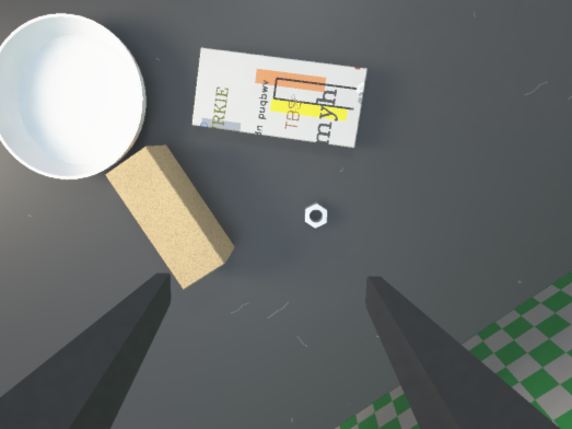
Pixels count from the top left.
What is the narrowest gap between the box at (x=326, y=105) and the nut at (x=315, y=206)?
2.1 in
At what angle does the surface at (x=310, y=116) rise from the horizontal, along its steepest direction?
0°
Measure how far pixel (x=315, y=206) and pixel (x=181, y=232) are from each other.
4.7 in
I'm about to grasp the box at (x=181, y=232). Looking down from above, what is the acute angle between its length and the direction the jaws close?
56°
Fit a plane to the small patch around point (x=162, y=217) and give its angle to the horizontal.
0°
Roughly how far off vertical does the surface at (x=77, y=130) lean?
90°
